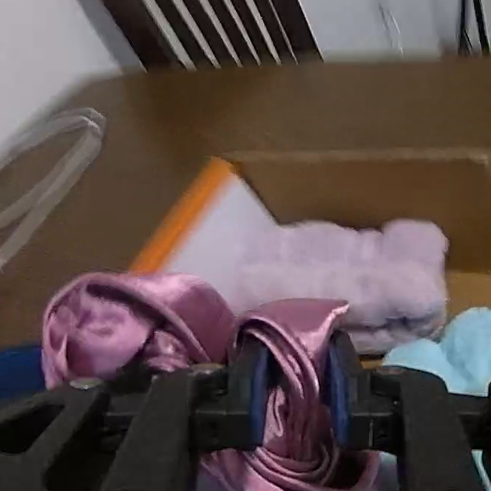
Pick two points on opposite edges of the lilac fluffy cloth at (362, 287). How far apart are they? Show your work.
Real size ≈ 10.0 cm
Endpoints: (231, 287), (446, 287)
Size in the image = 446 − 231 = 215 px
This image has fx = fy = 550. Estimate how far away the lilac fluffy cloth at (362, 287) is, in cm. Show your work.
Depth = focal length × real size / size in the image = 550 × 10.0 / 215 = 25.6 cm
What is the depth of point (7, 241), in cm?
45.1
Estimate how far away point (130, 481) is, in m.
0.060
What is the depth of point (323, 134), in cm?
40.4
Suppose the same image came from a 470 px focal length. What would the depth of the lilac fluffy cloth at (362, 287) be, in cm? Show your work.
Depth = focal length × real size / size in the image = 470 × 10.0 / 215 = 21.9 cm
